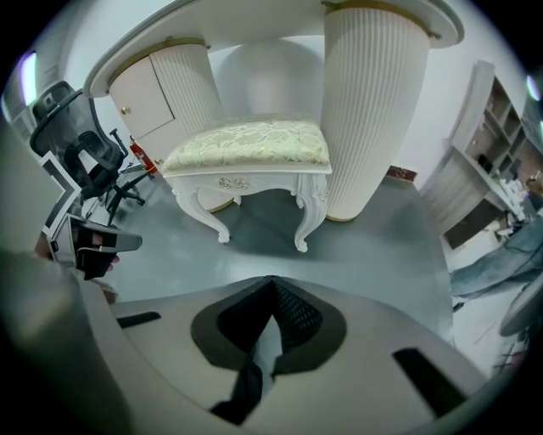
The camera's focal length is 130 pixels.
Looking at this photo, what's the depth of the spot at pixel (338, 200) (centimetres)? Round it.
47 centimetres

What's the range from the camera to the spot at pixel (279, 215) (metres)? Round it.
0.60 metres

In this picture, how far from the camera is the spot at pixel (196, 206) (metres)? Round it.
0.33 metres

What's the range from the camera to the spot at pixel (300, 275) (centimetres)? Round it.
44 centimetres

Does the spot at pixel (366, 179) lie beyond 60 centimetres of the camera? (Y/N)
N

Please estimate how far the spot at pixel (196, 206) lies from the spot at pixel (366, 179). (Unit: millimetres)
541 millimetres

